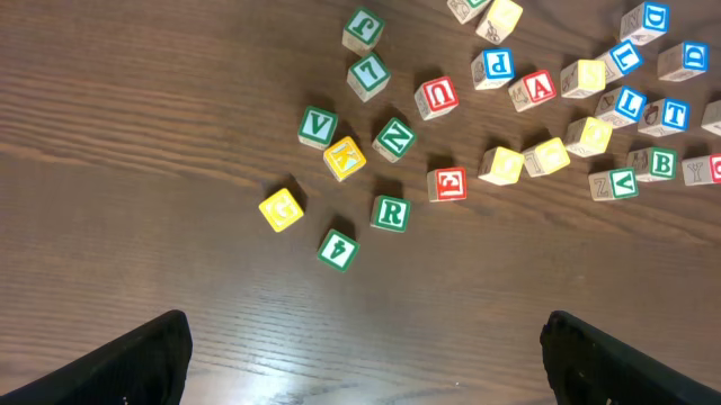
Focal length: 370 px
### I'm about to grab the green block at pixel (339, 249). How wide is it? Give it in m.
Looks like 0.031 m.

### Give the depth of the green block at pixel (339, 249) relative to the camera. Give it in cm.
I'd estimate 33.7 cm.

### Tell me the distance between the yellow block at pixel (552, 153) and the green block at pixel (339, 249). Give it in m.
Best guess: 0.233 m.

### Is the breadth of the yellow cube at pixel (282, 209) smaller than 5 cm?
yep

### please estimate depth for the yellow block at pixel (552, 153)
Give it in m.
Approximately 0.365 m.

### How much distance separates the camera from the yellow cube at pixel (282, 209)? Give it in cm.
It's about 33.2 cm away.

